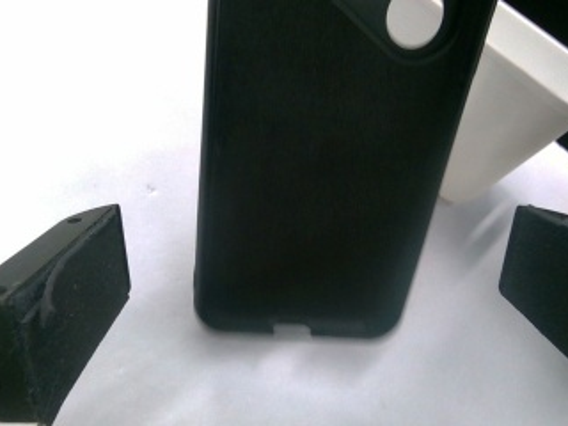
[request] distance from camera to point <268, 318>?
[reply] 141 millimetres.
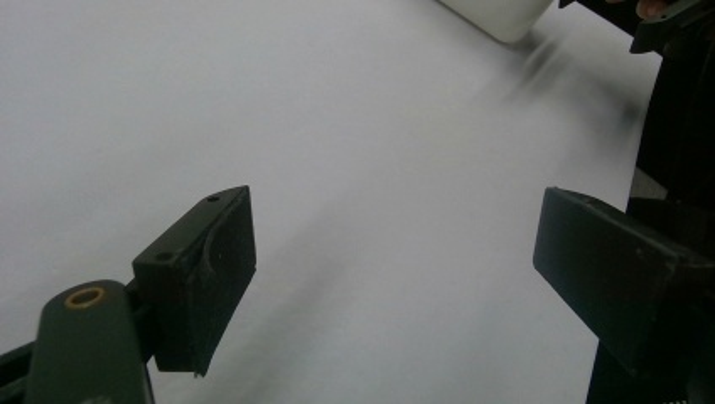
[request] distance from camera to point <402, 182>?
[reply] 215 millimetres.
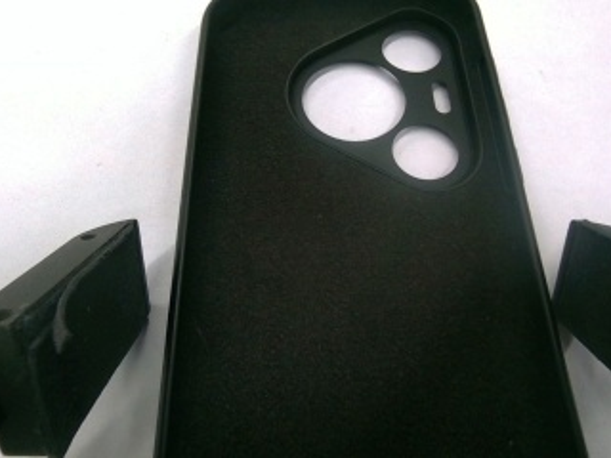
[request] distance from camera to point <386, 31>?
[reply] 127 millimetres.
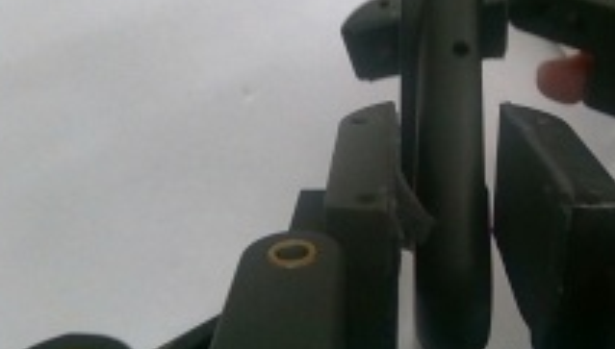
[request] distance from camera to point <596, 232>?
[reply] 73 millimetres.
